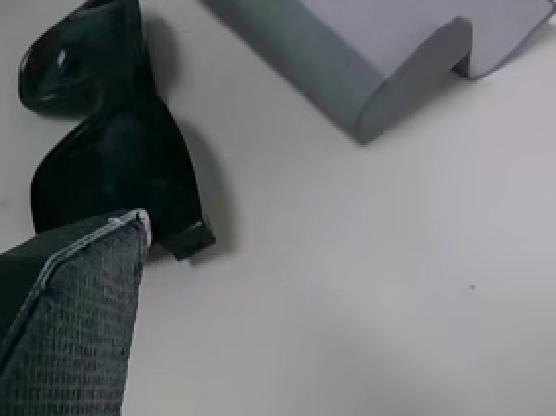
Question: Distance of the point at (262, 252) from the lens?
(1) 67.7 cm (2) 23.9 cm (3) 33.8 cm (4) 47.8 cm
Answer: 2

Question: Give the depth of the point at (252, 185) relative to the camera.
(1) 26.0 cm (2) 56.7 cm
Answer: 1

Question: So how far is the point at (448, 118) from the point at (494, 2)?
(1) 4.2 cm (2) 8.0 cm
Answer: 2

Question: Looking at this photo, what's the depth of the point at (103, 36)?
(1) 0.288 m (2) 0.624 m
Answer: 1

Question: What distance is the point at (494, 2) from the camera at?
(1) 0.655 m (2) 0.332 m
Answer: 2

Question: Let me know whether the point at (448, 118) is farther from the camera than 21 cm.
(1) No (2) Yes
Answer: 2

